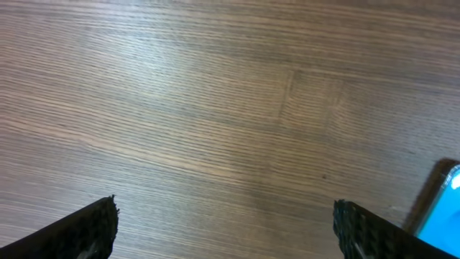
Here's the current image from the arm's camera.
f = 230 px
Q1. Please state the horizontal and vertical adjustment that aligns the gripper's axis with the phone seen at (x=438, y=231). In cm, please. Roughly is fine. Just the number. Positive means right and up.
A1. (16, -8)

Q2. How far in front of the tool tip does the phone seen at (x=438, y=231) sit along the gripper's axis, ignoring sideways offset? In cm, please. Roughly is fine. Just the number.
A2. 6

